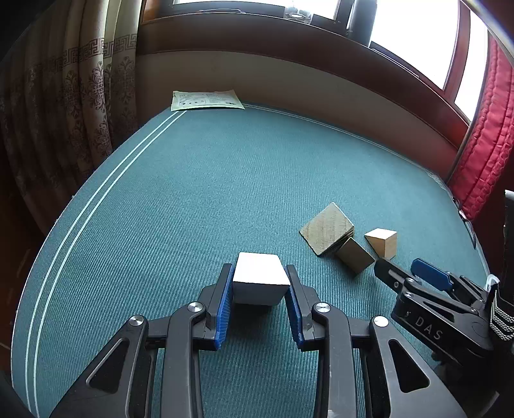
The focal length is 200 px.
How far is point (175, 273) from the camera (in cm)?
13.1
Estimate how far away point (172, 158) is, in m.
0.217
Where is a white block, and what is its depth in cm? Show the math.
Position in the image: (261, 280)
Endpoints: (233, 277), (289, 281)
Size in pixels = sqrt((289 - 233)^2 + (281 - 277)^2) = 56 px
Physical size: about 3.0 cm
Distance = focal length * physical size / size in pixels = 200 * 3.0 / 56 = 10.7 cm
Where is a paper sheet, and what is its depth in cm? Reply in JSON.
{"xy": [182, 99], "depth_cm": 34.1}
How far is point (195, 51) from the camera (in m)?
0.350
